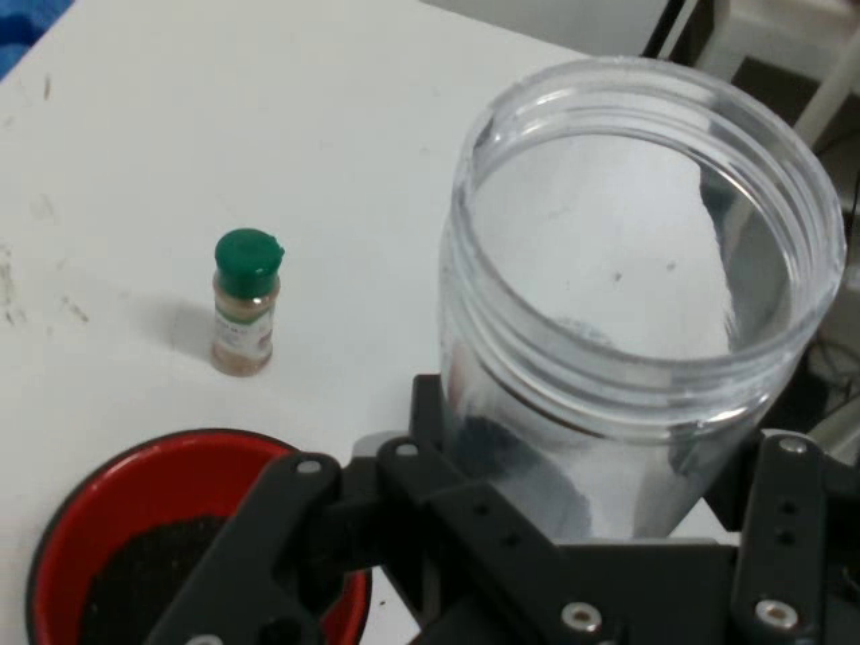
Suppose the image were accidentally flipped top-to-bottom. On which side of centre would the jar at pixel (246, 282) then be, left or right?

left

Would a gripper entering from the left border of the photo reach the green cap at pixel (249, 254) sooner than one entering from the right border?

yes

